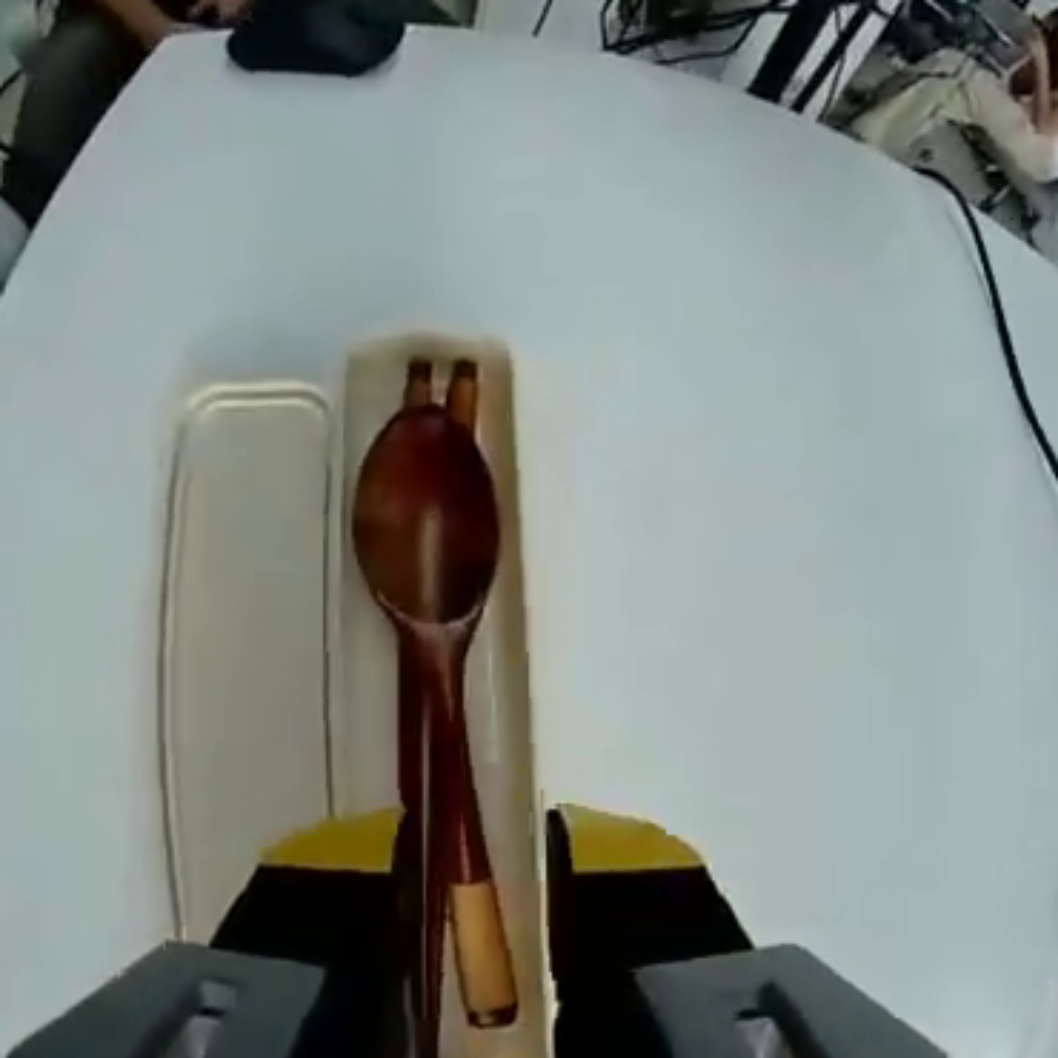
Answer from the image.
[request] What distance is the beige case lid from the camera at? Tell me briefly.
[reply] Its depth is about 161 millimetres.
